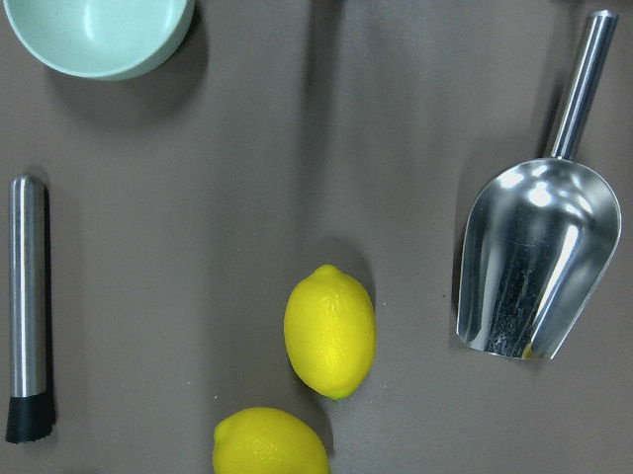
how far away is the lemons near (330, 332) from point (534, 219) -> Best guess: 15.8 cm.
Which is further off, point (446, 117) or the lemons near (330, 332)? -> Point (446, 117) is the more distant one.
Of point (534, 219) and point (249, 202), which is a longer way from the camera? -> Point (249, 202), I'd say.
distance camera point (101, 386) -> Somewhere near 37.3 cm.
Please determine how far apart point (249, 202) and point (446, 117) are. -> 16.4 cm
